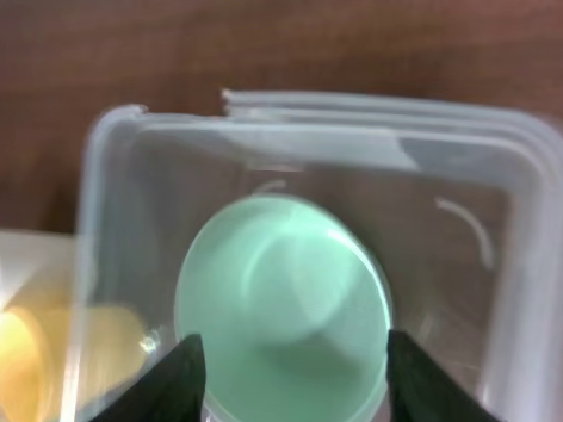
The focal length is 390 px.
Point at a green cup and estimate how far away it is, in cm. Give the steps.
Pixel: (283, 303)
Endpoints: (175, 311), (389, 311)
Apparent span = 389 - 175 = 214 px
Physical span ≈ 11.1 cm
Distance from the camera = focal length × physical span / apparent span = 390 × 11.1 / 214 = 20.2 cm
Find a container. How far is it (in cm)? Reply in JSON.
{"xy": [455, 182], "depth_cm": 19.2}
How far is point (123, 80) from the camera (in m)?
0.325
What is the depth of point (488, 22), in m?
0.187
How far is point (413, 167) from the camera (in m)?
0.202
